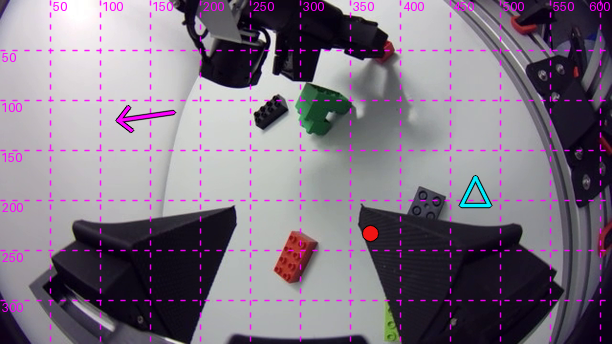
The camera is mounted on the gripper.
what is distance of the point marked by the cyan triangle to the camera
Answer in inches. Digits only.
6.4
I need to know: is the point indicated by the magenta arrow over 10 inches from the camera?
Yes.
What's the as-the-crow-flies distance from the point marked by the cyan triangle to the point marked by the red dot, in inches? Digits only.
6.3
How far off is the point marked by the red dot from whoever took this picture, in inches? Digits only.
3.8
